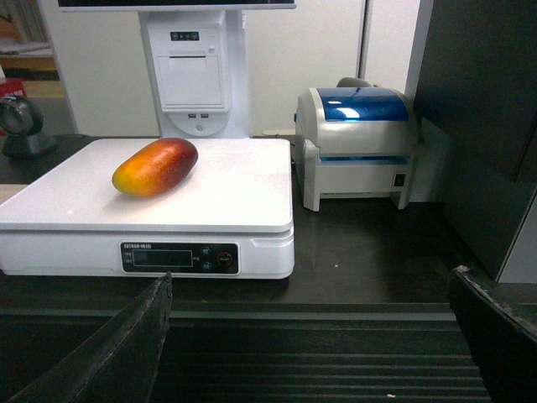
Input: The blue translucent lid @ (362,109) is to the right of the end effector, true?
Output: yes
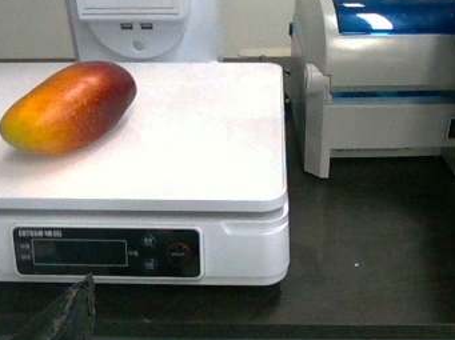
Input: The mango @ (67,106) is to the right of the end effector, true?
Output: no
